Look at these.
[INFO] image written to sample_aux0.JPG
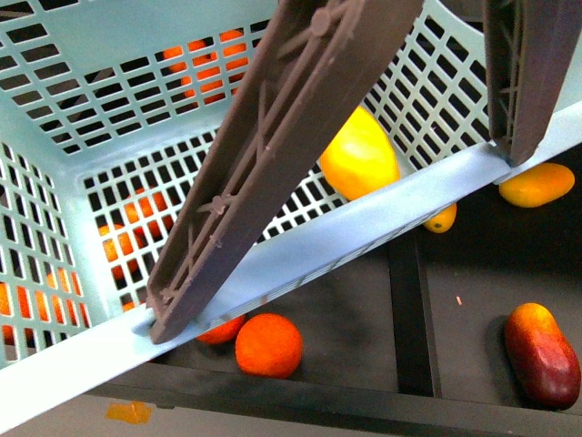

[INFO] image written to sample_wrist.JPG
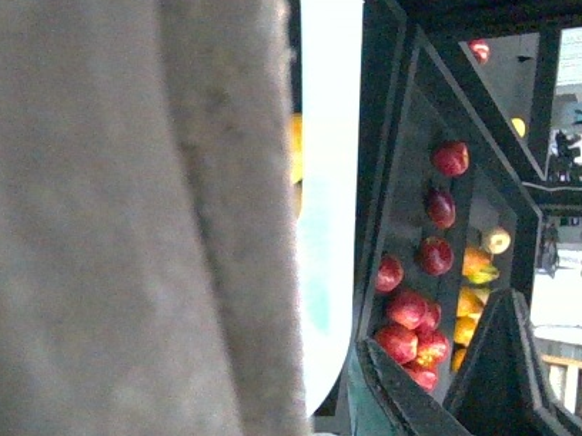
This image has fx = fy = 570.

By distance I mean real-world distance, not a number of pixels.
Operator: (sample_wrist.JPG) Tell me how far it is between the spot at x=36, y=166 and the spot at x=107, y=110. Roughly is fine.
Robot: about 0.01 m
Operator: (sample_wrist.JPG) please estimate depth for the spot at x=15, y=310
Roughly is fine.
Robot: about 0.06 m
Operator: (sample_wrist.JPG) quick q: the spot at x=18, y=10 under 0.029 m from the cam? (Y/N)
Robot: N
